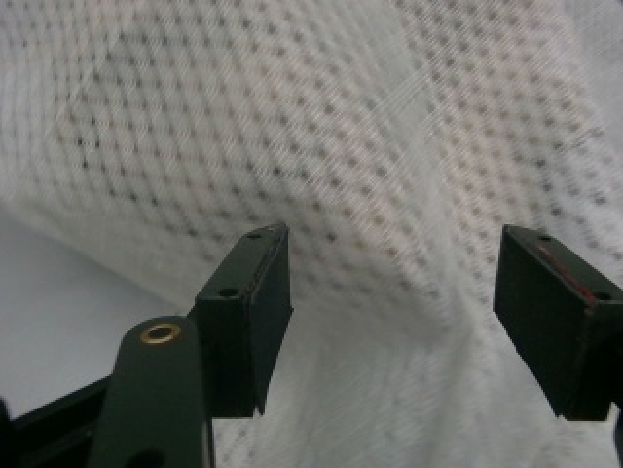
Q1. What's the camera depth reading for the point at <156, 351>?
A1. 0.067 meters

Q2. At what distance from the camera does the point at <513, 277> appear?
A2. 0.091 meters

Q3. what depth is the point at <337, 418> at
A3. 0.143 meters

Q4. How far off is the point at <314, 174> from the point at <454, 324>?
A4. 0.071 meters

